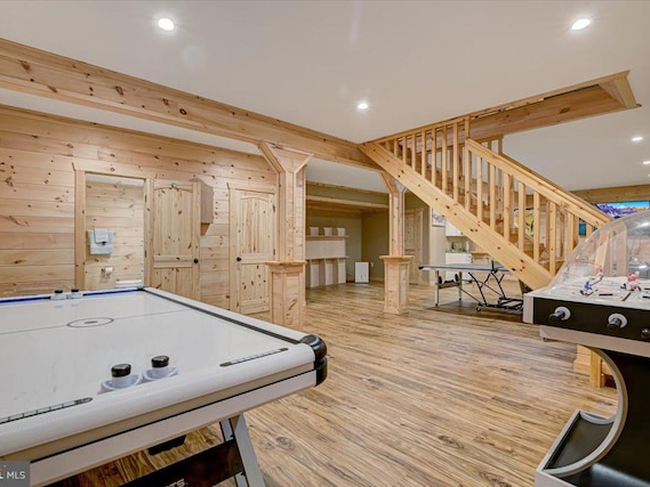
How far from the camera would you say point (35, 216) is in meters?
3.54

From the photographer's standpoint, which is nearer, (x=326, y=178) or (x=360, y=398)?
(x=360, y=398)

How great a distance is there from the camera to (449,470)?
5.60 ft

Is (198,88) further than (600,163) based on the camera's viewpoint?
No

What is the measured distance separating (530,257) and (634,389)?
2.28 m

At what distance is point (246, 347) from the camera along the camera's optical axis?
1078 millimetres

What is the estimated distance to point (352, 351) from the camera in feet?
11.7

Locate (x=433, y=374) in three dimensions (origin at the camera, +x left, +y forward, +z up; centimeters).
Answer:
(-92, 295, -111)

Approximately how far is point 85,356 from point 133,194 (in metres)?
5.87

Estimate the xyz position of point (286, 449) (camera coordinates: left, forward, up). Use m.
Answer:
(0.21, 1.88, -1.13)

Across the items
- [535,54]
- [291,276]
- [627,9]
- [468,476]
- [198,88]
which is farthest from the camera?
[291,276]

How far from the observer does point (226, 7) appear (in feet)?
6.57

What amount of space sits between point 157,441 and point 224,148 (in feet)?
15.6

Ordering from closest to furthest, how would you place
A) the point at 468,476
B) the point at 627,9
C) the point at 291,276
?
the point at 468,476 < the point at 627,9 < the point at 291,276

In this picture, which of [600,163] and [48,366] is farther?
[600,163]

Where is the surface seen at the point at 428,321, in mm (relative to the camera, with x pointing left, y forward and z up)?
(-1476, 4962, -1107)

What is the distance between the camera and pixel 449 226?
32.4 feet

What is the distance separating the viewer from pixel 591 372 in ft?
9.00

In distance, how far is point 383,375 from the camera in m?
2.93

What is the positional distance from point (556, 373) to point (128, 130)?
202 inches

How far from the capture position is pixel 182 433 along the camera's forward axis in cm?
74

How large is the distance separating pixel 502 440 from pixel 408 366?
3.95 feet

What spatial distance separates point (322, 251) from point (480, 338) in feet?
17.6
